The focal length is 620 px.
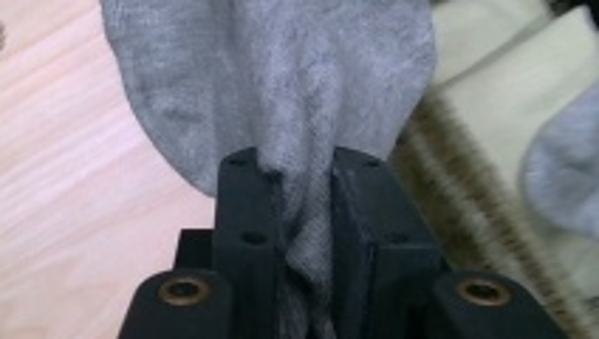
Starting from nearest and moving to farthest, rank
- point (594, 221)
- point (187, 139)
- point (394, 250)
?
point (394, 250), point (187, 139), point (594, 221)

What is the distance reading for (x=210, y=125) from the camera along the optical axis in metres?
0.156

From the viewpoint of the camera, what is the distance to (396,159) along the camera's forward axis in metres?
0.241

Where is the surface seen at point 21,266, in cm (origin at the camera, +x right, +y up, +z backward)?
(-13.8, -4.8, -29.2)

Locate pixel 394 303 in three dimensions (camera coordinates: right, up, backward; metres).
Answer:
(0.013, -0.019, -0.085)

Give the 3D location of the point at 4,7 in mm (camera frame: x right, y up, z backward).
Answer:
(-156, 86, -317)

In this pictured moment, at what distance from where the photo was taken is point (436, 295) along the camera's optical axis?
77 mm

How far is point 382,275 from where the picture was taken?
85mm

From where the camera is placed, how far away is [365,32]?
0.478 ft

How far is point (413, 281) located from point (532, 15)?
0.231 meters

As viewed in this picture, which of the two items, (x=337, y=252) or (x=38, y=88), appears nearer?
(x=337, y=252)

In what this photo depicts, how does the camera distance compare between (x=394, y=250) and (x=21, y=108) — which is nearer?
(x=394, y=250)

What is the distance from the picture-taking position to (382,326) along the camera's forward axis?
0.086 metres

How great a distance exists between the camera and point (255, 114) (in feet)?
0.398

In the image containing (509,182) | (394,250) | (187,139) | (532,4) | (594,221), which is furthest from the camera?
(532,4)

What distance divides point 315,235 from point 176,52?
0.063 m

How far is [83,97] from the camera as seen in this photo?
0.306m

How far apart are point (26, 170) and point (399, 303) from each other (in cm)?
26.3

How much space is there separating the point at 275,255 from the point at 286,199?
29 millimetres

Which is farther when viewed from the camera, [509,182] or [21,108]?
[21,108]

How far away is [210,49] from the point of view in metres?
0.148
